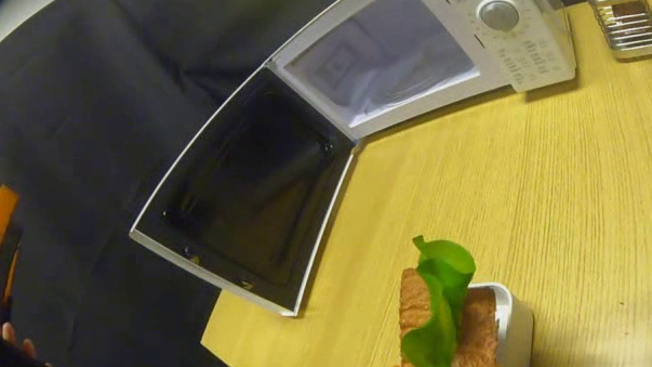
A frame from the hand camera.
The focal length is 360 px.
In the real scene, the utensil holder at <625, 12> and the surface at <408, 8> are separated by two hundred sixty-three millimetres, point to point.
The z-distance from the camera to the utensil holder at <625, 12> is two hundred thirty-one millimetres.
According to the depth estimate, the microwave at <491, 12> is two hundred eighty-seven millimetres from the camera.
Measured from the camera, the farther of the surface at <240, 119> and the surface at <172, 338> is the surface at <172, 338>.
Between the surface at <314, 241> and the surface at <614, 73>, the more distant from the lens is the surface at <314, 241>.
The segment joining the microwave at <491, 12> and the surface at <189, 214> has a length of four hundred four millimetres.
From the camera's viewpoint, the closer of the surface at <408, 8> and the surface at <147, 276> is the surface at <408, 8>.
